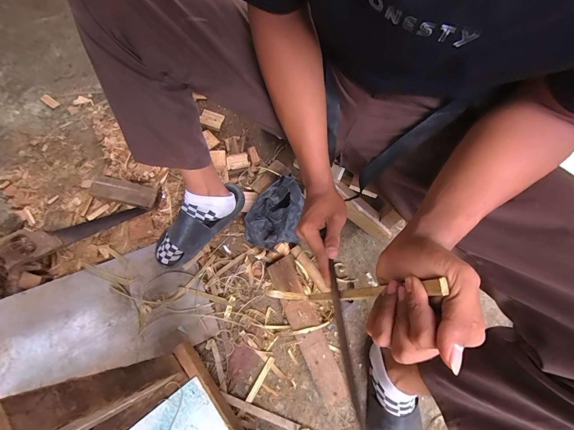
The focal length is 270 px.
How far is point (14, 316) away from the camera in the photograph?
584mm

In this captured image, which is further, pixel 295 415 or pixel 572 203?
pixel 295 415

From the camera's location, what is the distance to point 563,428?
0.287 meters

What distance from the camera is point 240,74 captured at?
42.3cm

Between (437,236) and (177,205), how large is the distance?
684 mm

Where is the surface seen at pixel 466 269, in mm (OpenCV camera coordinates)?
(128, 39, 193)

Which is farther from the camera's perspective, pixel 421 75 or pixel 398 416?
pixel 398 416

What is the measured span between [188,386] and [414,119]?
59.3 centimetres

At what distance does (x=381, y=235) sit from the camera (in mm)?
718

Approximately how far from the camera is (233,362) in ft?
2.049

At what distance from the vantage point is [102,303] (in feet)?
2.064

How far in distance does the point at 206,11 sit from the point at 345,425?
824 mm

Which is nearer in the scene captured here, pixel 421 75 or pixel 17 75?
pixel 421 75

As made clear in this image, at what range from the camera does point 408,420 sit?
0.545m

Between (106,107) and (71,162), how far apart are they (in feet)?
0.686

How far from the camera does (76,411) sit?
0.818ft

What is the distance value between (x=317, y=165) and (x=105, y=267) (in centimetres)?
59.1

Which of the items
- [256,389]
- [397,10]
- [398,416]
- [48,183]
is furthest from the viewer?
[48,183]

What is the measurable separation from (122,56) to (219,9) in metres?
0.177

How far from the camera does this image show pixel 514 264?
0.963 ft

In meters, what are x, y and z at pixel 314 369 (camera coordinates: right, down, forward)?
(0.060, 0.337, 0.593)

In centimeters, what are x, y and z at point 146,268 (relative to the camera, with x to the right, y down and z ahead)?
(-35.4, 13.5, 68.4)

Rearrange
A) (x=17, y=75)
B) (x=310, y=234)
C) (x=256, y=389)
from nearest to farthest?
(x=310, y=234) → (x=256, y=389) → (x=17, y=75)
